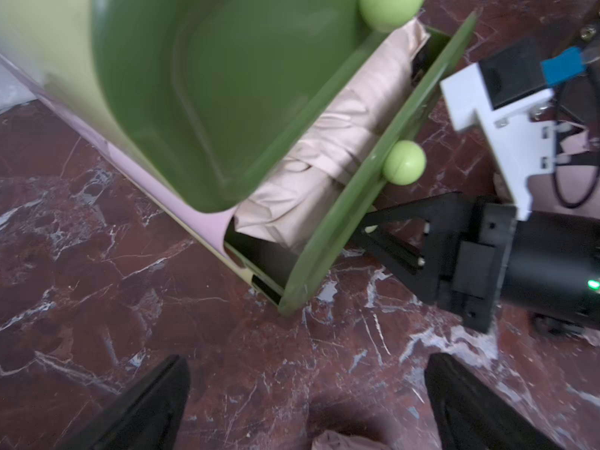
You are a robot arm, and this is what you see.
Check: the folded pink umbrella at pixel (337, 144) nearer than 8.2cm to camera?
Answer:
no
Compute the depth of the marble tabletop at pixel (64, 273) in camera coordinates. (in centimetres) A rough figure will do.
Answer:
25
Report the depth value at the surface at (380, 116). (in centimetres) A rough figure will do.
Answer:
15
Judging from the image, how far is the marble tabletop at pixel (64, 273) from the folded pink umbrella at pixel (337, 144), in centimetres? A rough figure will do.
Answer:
29
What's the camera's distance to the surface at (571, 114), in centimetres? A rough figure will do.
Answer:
30
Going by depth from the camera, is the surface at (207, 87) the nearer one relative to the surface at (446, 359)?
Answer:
yes
